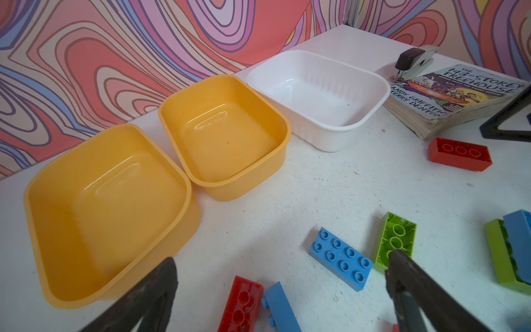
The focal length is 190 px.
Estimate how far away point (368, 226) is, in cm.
24.7
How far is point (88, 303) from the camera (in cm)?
17.1
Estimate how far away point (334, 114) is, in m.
0.374
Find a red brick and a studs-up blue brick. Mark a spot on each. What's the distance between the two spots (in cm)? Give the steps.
Red brick: at (241, 305), depth ~ 19.6 cm
Studs-up blue brick: at (340, 259), depth ~ 21.1 cm
Difference in the image plane ~ 11.7 cm
Depth difference = 21.1 - 19.6 = 1.5 cm
Total distance = sqrt(difference in the image plane**2 + depth difference**2) = sqrt(11.7**2 + 1.5**2) = 11.8 cm
